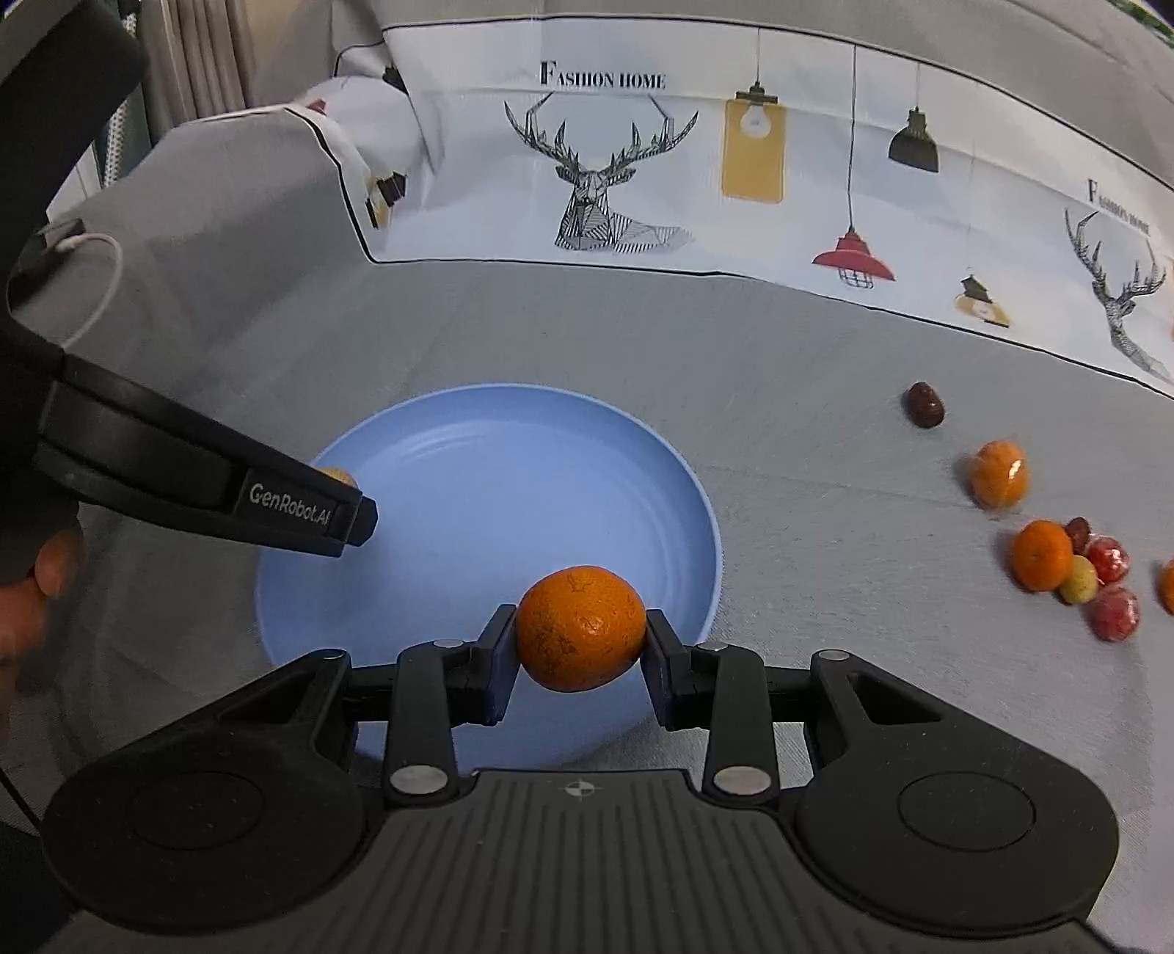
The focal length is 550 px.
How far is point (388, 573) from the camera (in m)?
0.23
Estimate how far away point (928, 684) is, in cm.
19.0
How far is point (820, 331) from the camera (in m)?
0.36
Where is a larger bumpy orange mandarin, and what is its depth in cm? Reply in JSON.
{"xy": [580, 628], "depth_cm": 12.0}
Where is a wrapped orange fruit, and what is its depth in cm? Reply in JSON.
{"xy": [999, 474], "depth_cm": 24.1}
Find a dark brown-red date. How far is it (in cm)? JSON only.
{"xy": [923, 404], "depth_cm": 29.4}
